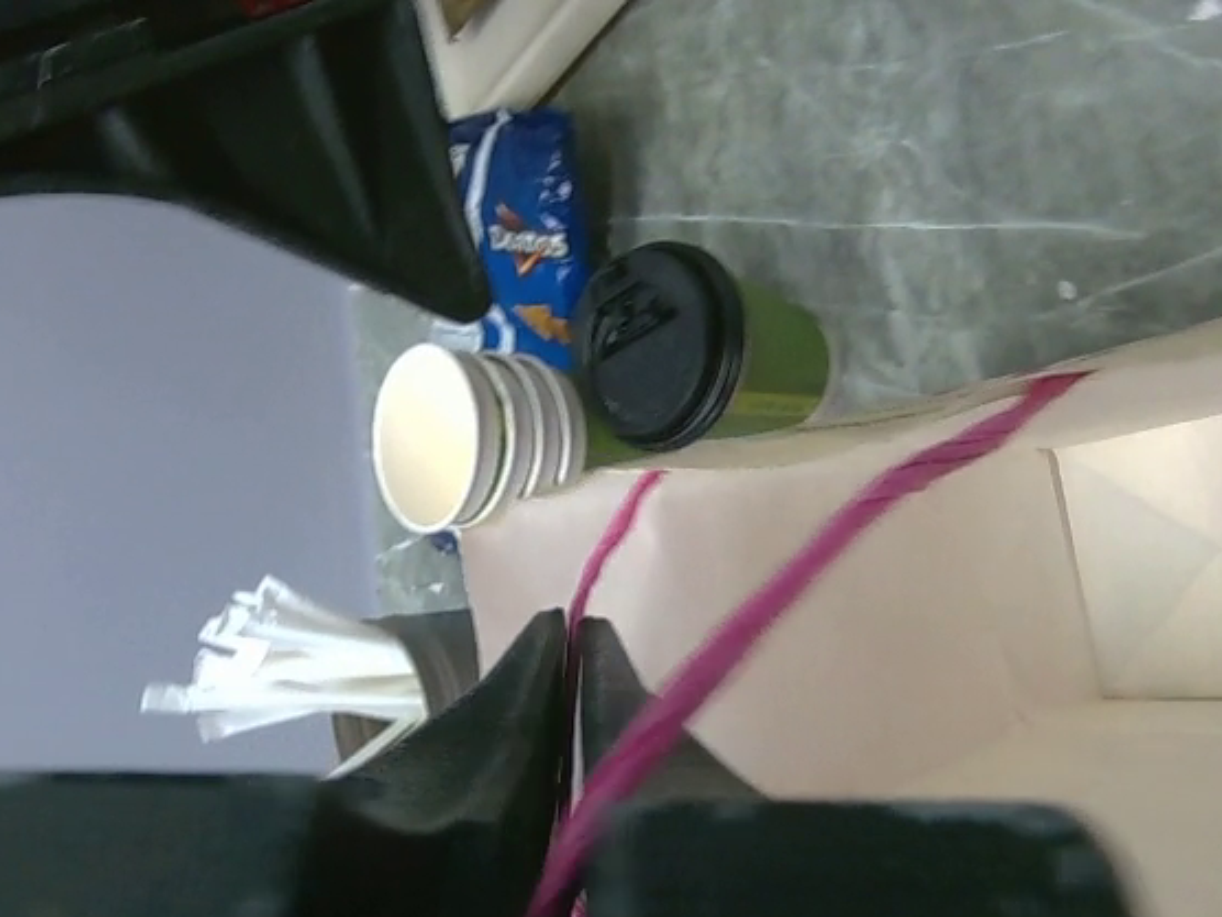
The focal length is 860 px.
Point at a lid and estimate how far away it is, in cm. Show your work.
Position in the image: (658, 328)
Endpoints: (659, 242), (659, 449)
Size in the image = 449 − 242 = 207 px
Actual size ≈ 8.5 cm
Distance from the camera = focal length × actual size ÷ size in the image = 860 × 8.5 ÷ 207 = 35.3 cm
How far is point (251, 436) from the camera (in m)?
0.700
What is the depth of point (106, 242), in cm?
64.1
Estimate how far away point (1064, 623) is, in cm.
32.0
